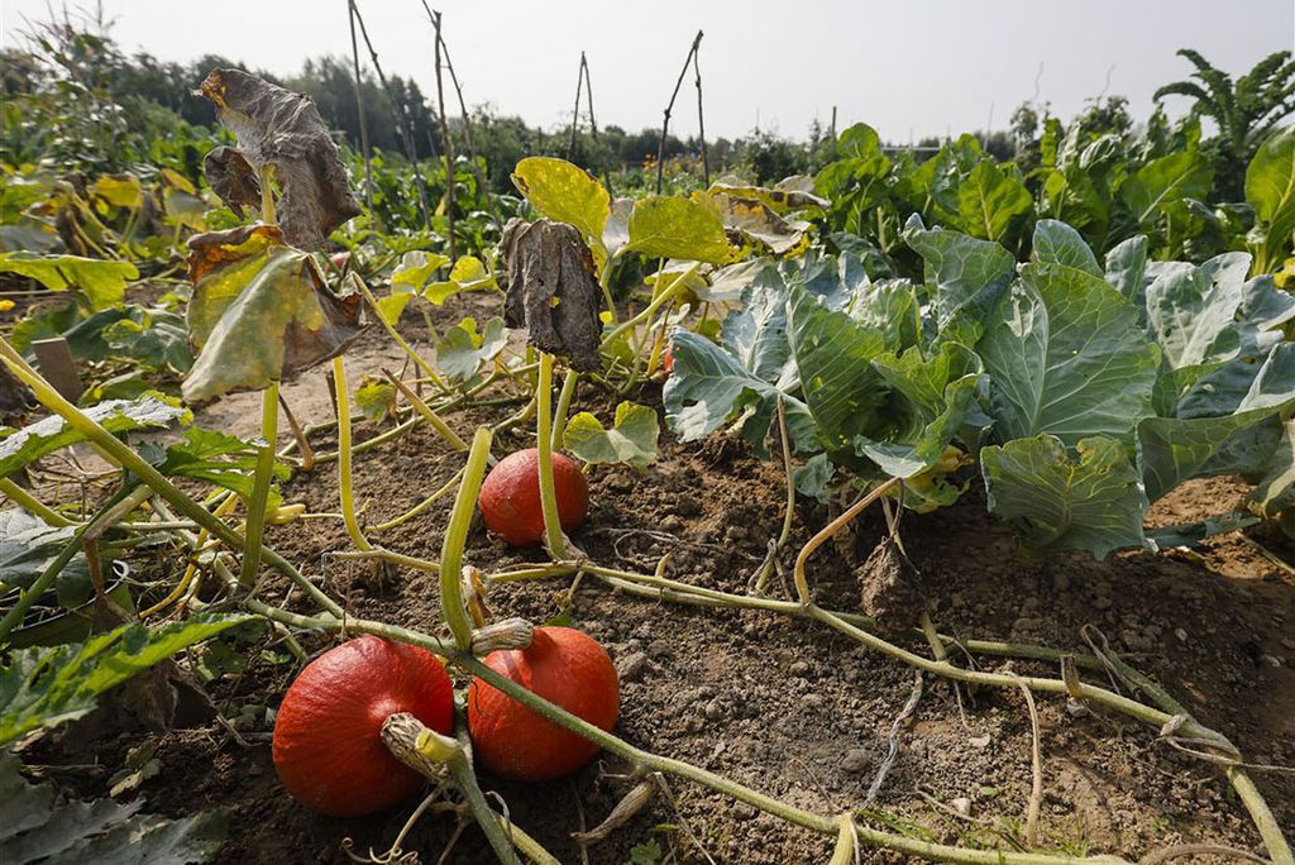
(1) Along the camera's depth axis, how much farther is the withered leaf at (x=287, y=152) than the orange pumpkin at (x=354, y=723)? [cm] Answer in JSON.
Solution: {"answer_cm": 14.3}
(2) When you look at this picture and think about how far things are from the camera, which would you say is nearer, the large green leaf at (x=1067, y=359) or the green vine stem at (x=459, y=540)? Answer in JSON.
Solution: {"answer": "green vine stem"}
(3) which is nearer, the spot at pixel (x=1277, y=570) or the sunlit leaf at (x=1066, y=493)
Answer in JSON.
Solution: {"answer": "sunlit leaf at (x=1066, y=493)"}
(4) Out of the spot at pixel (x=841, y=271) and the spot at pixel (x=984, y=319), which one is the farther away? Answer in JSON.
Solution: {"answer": "spot at pixel (x=841, y=271)"}
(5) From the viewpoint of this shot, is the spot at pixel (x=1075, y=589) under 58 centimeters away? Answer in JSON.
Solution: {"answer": false}
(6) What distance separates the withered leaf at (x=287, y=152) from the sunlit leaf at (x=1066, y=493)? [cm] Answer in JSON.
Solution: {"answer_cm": 109.0}
